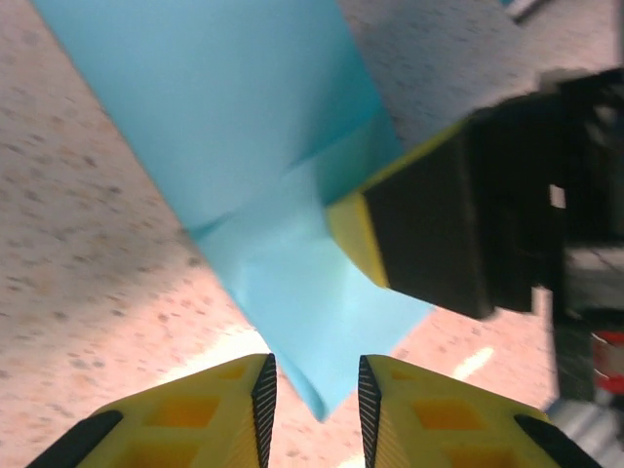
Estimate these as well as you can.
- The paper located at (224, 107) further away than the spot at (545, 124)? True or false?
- True.
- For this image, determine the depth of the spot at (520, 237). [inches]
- About 4.2 in.
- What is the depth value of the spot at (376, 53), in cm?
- About 16.2 cm.
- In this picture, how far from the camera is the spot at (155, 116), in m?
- About 0.131 m.
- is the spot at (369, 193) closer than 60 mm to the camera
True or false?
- False.
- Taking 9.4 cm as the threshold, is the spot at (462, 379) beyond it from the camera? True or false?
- True.
